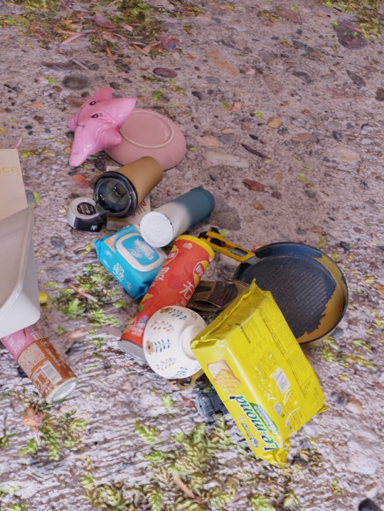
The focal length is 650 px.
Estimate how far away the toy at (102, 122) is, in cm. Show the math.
Edges: (108, 87), (76, 166)
True size across the line of sight ≈ 17.5 cm
Apparent size = sqrt((108 - 76)^2 + (166 - 87)^2) = 85 px
Distance from the camera = focal length * true size / apparent size = 650 * 17.5 / 85 = 133.8 cm
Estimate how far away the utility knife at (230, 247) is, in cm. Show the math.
Edges: (200, 233), (250, 259)
True size across the line of sight ≈ 10.4 cm
Apparent size = sqrt((250 - 200)^2 + (259 - 233)^2) = 56 px
Distance from the camera = focal length * true size / apparent size = 650 * 10.4 / 56 = 120.7 cm
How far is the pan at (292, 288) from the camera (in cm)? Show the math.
Edges: (199, 238), (347, 286)
True size across the line of sight ≈ 26.3 cm
Apparent size = sqrt((347 - 199)^2 + (286 - 238)^2) = 156 px
Distance from the camera = focal length * true size / apparent size = 650 * 26.3 / 156 = 109.6 cm
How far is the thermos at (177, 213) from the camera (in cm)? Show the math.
Edges: (142, 236), (214, 197)
True size across the line of sight ≈ 15.1 cm
Apparent size = sqrt((214 - 142)^2 + (236 - 197)^2) = 82 px
Distance from the camera = focal length * true size / apparent size = 650 * 15.1 / 82 = 119.7 cm
